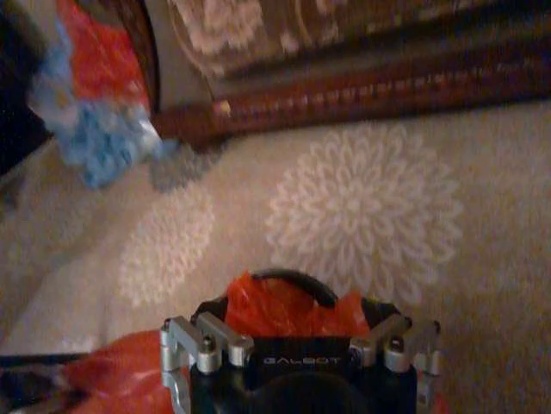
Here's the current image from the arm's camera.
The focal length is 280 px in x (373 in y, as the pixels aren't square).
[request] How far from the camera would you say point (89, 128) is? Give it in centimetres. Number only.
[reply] 106.8
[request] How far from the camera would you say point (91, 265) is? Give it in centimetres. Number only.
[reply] 90.8
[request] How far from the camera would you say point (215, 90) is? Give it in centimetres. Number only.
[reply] 79.2
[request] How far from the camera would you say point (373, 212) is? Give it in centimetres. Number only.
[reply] 64.7
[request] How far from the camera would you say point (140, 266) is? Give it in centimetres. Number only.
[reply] 82.7
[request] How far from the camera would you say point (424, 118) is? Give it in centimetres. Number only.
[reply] 72.2
